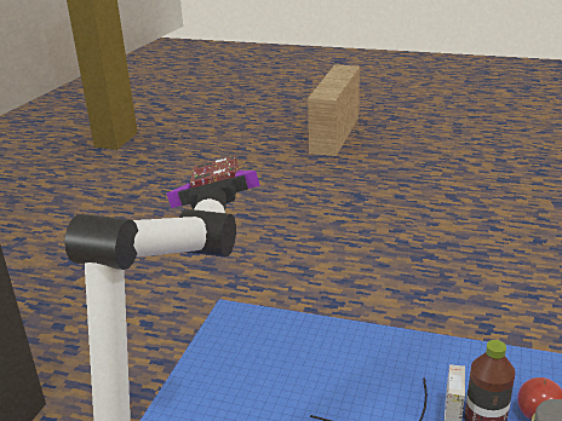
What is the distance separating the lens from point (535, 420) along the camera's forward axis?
0.979 metres

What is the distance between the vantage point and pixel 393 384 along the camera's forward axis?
4.137ft

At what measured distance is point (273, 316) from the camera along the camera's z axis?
1.449 metres

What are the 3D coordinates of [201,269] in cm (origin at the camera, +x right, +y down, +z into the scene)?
(-31.6, 23.5, 283.2)

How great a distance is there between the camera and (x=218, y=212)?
0.998 meters

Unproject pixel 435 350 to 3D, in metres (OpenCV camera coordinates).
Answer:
(0.293, 0.266, 1.337)

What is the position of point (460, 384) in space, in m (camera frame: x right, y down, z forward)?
(0.290, 0.280, 1.131)

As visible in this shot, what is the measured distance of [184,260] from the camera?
2.892 metres

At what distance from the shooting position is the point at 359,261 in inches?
111.60

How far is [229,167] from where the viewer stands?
1.170m

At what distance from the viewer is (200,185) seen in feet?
3.666

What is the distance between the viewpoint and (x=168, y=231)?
89.4 cm
